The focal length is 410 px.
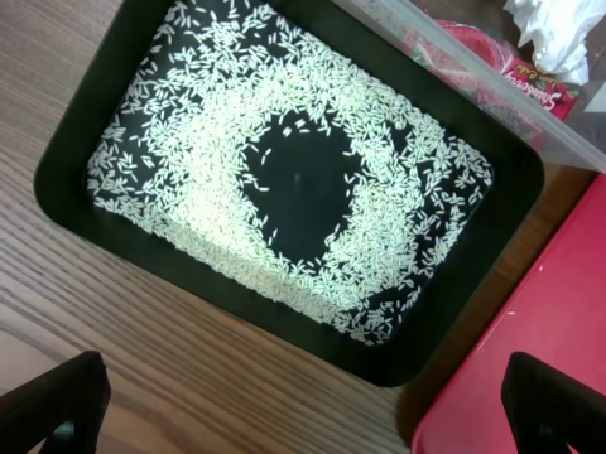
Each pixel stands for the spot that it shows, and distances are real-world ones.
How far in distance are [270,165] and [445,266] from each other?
0.15m

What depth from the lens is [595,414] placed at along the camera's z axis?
6.5 centimetres

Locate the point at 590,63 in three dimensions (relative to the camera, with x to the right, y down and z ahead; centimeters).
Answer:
(20.4, -11.6, 28.5)

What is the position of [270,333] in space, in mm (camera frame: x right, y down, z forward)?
(-22, 72, 279)

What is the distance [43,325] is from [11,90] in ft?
0.52

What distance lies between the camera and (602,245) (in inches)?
12.57

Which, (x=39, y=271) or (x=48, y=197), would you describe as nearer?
(x=48, y=197)

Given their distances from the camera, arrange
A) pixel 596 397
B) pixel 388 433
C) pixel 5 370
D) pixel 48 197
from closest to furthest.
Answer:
pixel 596 397 < pixel 48 197 < pixel 5 370 < pixel 388 433

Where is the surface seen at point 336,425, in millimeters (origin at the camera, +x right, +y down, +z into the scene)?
(27, 161, 329)

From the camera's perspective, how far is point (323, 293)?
0.30 m

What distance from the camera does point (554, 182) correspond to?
12.09 inches

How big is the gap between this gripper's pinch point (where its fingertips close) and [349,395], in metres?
0.25

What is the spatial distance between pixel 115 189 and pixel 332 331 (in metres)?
0.18

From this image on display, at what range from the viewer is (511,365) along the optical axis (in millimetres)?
93

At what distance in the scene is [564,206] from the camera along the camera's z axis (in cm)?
31.2

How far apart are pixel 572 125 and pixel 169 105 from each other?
0.27 metres

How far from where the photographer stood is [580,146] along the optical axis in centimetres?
19.6

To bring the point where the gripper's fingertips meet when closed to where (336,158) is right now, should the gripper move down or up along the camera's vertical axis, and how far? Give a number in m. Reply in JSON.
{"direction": "up", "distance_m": 0.081}

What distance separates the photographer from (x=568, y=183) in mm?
309

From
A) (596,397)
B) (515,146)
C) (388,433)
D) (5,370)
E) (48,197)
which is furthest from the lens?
(388,433)

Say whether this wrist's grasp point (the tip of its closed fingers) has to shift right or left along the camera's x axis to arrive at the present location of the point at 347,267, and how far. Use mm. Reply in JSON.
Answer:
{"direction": "right", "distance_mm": 32}

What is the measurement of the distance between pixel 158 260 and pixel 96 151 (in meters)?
0.08

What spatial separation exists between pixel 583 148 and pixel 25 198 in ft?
1.07

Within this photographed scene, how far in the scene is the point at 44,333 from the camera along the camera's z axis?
287 mm

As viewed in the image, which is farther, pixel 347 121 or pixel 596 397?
pixel 347 121

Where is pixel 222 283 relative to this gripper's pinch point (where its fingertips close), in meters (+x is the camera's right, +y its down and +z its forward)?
(-0.056, 0.005, 0.192)

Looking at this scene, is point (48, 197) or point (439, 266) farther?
point (439, 266)
